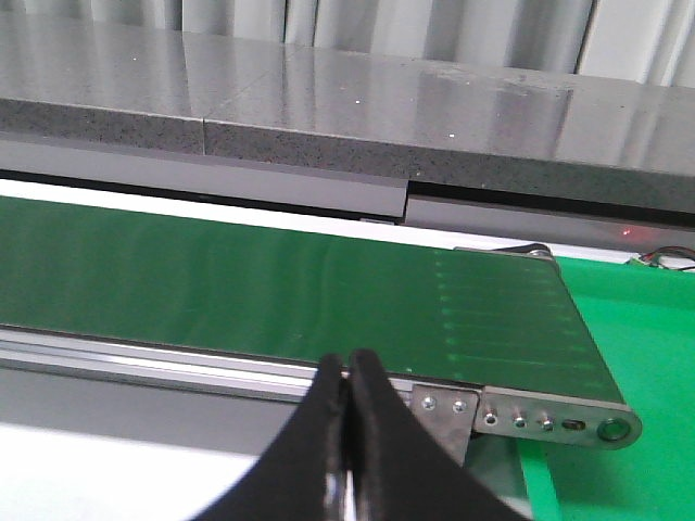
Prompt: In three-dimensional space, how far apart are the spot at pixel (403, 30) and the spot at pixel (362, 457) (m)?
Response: ~1.078 metres

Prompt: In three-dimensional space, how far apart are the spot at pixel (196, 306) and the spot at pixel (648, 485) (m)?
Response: ~0.283 metres

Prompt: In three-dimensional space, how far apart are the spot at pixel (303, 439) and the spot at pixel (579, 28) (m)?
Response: ~1.188 metres

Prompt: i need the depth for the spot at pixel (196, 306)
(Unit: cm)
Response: ~31.3 centimetres

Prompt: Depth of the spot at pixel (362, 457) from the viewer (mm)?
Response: ~83 millimetres

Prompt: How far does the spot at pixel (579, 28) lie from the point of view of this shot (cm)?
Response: ~106.7 centimetres

